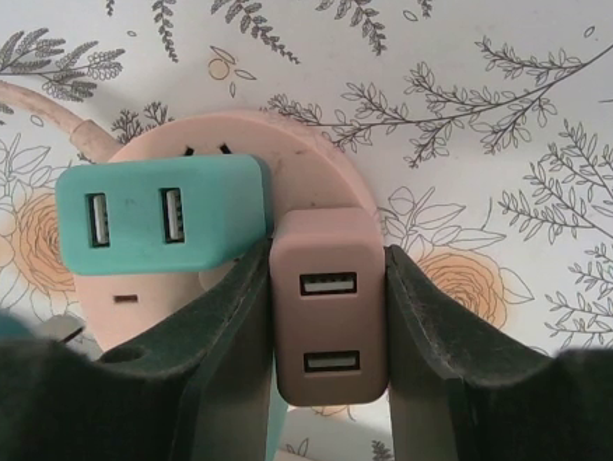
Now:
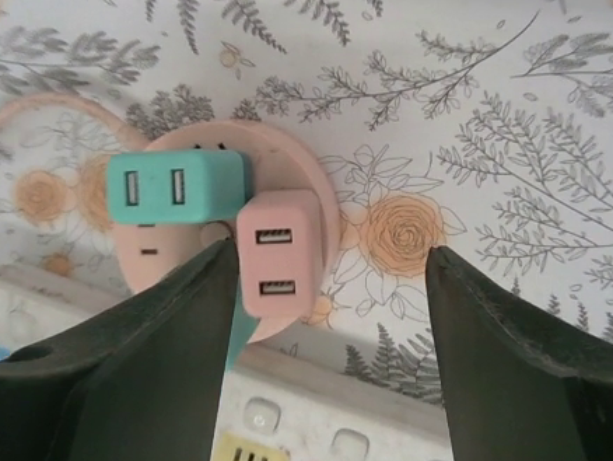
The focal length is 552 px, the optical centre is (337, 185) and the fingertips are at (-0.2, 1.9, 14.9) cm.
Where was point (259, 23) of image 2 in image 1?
[262, 21]
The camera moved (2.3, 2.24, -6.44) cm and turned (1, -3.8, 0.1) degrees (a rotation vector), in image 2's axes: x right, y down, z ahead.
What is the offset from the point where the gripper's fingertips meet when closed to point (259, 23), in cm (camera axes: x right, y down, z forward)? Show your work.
Match in image 1: (262, 21)
Lens distortion: small
Without the rotation = (262, 21) rotated by (-1, 3.8, -0.1) degrees = (299, 33)
Parallax in x = 299 − 259 = 40 px
Pixels from centre = 299 − 337 = -38 px
Depth = (focal length × move right − pixels from centre × move ahead) / parallax = (552 × 2.3 − (-38) × (-6.44)) / 40 = (1269.6 − 244.72) / 40 = 1024.88 / 40 = 25.6 cm
Right of the camera = (x − centre x) × depth / focal length = (259 − 337) × 25.6 / 552 = -3.6 cm
Down from the camera = (y − centre y) × depth / focal length = (23 − 185) × 25.6 / 552 = -7.5 cm
Offset = (right, down, depth) − fingertips = (-3.6, -7.5, 25.6) − (-0.2, 1.9, 14.9) = (-3.4, -9.4, 10.7) cm
Between the fingers? no
